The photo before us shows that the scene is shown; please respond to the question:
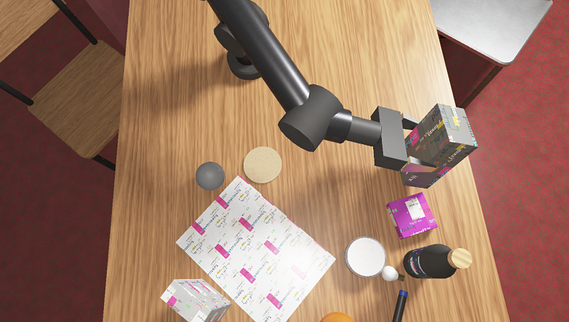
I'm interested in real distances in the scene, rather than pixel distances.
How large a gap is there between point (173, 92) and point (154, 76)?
7.5 centimetres

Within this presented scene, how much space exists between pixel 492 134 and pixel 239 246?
5.242 ft

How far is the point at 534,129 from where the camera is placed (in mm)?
1815

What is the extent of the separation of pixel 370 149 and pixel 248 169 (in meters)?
0.296

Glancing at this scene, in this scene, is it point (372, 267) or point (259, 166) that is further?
point (259, 166)

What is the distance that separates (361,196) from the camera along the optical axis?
31.86 inches

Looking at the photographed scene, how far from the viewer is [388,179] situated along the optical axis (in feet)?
2.682

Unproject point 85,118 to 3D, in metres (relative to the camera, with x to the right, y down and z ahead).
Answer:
(-0.835, -0.179, 1.479)

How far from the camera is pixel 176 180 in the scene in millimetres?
850

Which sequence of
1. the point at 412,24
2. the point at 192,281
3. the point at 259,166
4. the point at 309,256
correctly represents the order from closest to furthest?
the point at 192,281
the point at 309,256
the point at 259,166
the point at 412,24

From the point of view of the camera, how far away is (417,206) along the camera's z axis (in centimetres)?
76.4

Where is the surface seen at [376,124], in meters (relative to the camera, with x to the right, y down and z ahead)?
(0.178, -0.071, 0.681)

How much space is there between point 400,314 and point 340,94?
52.1 centimetres

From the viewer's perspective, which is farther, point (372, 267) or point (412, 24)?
point (412, 24)

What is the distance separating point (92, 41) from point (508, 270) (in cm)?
215.1

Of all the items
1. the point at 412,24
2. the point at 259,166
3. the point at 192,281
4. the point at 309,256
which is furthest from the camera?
the point at 412,24

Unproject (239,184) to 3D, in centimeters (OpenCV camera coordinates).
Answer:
(-10.6, 5.7, 83.6)

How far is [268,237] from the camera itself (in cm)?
79.4

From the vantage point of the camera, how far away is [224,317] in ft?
2.451

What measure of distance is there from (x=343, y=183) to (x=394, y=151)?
0.186 m

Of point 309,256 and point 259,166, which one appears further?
point 259,166

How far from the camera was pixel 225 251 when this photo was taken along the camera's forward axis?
0.790 metres

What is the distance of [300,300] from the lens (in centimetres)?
74.8
